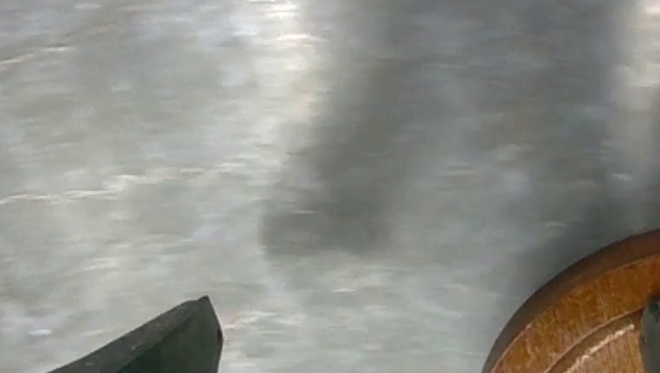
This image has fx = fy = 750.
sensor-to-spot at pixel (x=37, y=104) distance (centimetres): 17
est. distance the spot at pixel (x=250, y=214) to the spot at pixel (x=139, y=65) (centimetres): 4
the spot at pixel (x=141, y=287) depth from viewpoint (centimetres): 18
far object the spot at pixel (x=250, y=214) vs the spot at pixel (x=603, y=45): spot at pixel (x=250, y=214)
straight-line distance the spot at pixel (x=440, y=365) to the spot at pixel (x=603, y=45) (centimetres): 8
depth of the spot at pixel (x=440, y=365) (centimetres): 17
